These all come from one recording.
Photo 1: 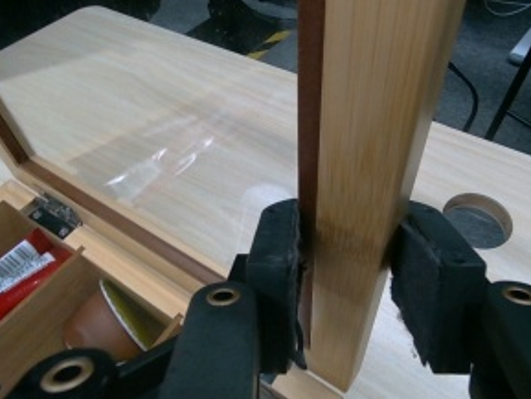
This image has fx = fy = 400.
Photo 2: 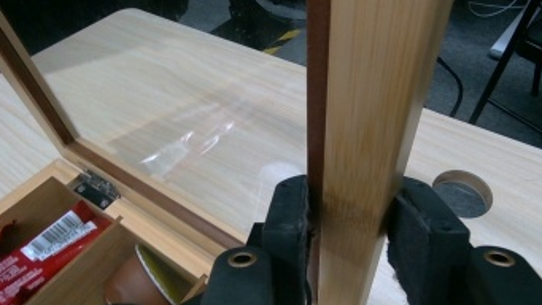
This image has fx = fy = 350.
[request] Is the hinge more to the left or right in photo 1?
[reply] Left
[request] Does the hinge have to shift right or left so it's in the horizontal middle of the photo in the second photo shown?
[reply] Right
